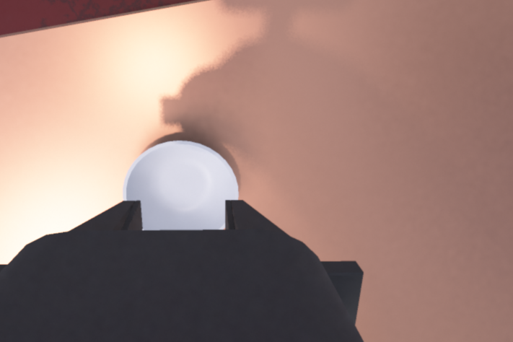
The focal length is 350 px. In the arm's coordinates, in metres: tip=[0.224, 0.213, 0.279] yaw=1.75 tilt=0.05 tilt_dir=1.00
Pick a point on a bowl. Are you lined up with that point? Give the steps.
Bowl: pixel (180, 187)
Going straight down, the gripper lands at: (190, 117)
Gap right in the image ≈ -0.011 m
Gap up in the image ≈ -0.066 m
Image right, in the arm's axes = (cos(yaw), sin(yaw)) = (cos(1.75), sin(1.75)) = (-0.178, 0.984)
Image up, in the arm's axes = (-sin(yaw), cos(yaw)) = (-0.984, -0.178)
Move = gap right × image right + gap up × image up = -0.011 × (-0.178, 0.984) + (-0.066) × (-0.984, -0.178) = (0.067, 0.001) m
Target = tip + move = (0.224, 0.213) + (0.067, 0.001) = (0.291, 0.214) m
Distance to move = √(0.067² + 0.001²) = 0.067 m
Lined up (within 0.02 m)? 0.067 ≥ 0.02, so no
